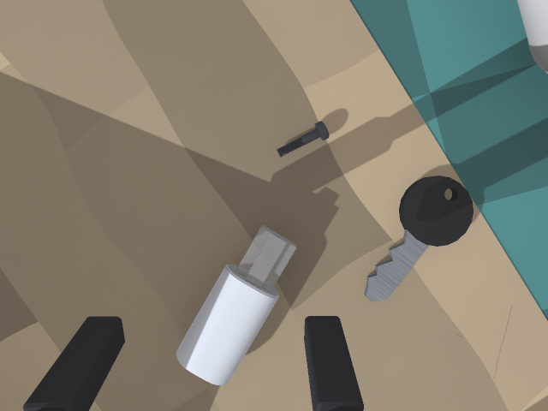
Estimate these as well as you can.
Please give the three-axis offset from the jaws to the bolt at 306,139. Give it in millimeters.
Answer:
Right: 24 millimeters, up: 37 millimeters, forward: 40 millimeters
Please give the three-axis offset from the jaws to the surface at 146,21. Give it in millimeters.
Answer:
Left: 24 millimeters, up: 70 millimeters, forward: 56 millimeters
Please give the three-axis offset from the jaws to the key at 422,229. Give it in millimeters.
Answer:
Right: 59 millimeters, up: 11 millimeters, forward: 32 millimeters
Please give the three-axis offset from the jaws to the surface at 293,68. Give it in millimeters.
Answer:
Right: 20 millimeters, up: 56 millimeters, forward: 51 millimeters
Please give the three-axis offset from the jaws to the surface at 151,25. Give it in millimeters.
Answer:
Left: 23 millimeters, up: 69 millimeters, forward: 56 millimeters
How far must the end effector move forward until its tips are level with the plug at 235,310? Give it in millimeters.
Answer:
15 millimeters
